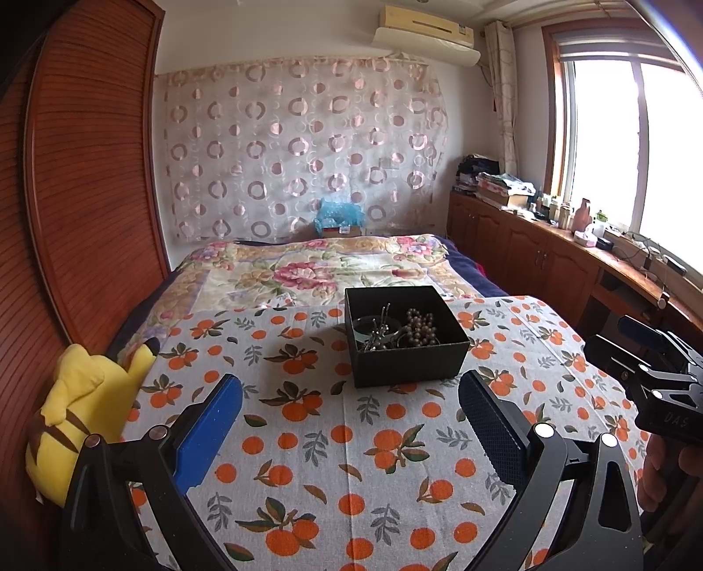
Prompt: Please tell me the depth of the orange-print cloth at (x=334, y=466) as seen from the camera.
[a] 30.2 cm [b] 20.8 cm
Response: b

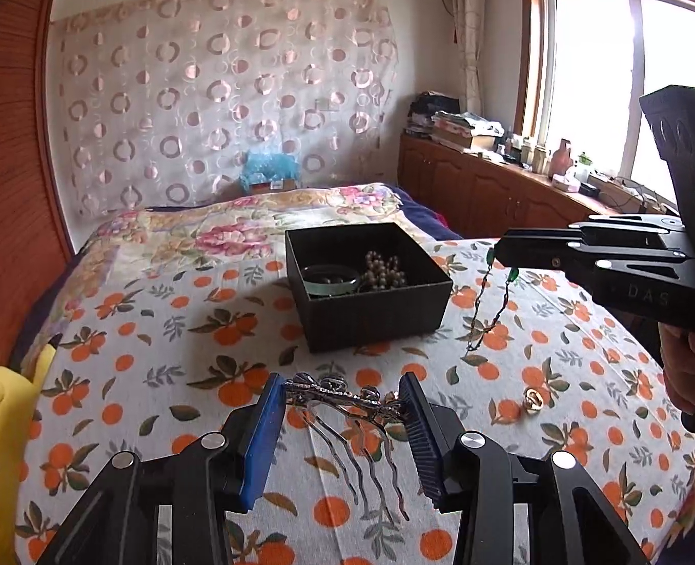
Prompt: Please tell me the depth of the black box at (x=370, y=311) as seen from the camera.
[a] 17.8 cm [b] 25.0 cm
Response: b

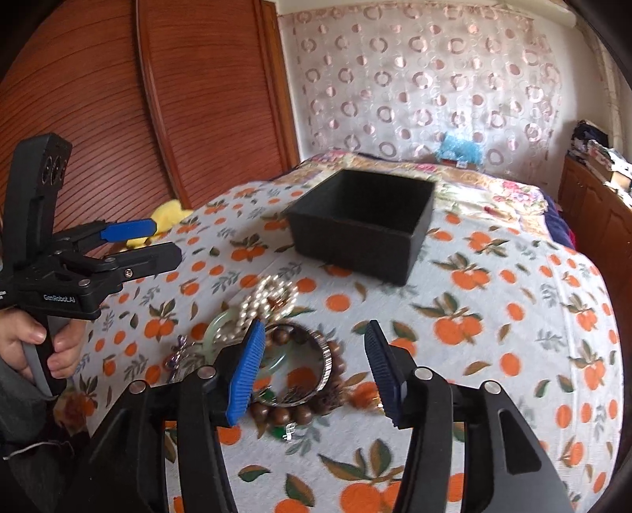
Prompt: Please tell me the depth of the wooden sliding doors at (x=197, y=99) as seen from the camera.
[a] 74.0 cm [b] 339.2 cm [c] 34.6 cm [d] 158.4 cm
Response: a

